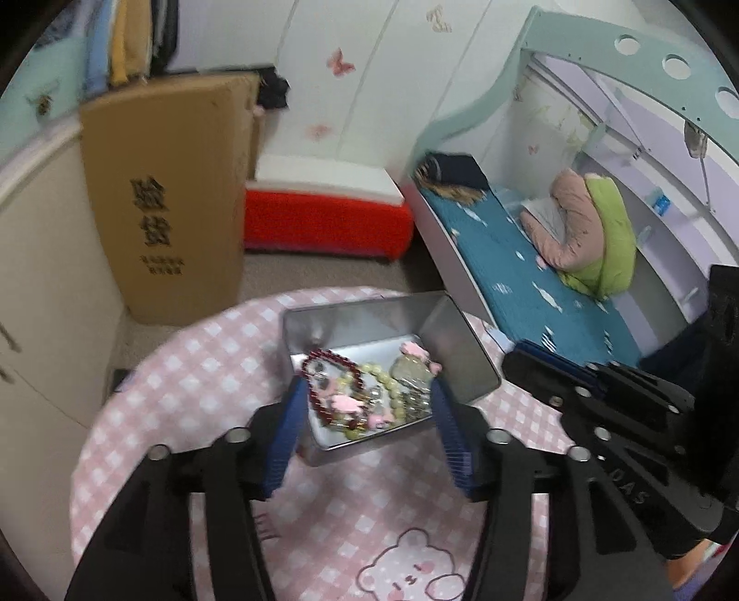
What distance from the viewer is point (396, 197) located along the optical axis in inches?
47.15

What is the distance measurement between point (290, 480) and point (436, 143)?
1536 mm

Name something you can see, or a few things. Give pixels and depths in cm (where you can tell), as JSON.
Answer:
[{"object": "dark red bead bracelet", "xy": [328, 356]}, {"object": "round table", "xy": [195, 370], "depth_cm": 19.7}, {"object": "bed", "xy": [532, 278], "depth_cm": 106.7}, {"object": "pale green bead bracelet", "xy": [383, 376]}, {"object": "open silver tin", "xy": [467, 351], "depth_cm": 22.7}]

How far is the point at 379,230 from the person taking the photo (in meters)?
1.273

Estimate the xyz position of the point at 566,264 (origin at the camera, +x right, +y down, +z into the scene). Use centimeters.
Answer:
(94.1, -22.0, 112.9)

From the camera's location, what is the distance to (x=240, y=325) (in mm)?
237

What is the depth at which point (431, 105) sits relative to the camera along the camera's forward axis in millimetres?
1125

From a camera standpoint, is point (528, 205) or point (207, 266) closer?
point (207, 266)

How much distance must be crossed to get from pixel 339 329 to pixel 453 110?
1.456 meters

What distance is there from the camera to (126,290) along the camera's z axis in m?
0.726

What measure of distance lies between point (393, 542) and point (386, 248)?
4.290 feet

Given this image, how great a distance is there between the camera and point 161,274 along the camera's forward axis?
72.5cm

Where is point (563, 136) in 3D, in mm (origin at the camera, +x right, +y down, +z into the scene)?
(1242, -1120, 1272)

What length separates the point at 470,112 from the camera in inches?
45.21

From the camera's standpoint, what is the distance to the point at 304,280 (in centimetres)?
126.0

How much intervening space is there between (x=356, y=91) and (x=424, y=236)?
0.765 meters

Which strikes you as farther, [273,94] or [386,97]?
[386,97]

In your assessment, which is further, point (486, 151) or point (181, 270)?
point (486, 151)
